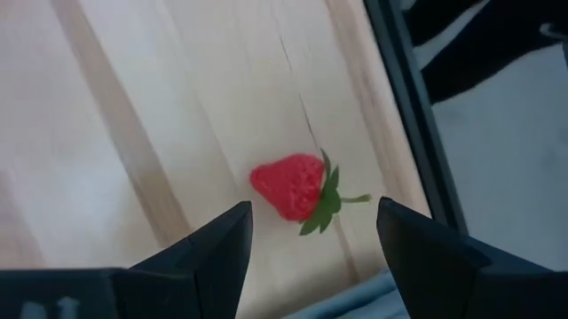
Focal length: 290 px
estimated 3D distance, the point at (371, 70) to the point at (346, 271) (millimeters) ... 116
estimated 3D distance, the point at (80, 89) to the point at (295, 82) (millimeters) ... 102
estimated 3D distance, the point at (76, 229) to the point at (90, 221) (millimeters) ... 6
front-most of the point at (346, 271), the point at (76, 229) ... point at (76, 229)
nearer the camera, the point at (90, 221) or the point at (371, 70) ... point at (90, 221)
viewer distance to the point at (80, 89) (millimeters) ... 129
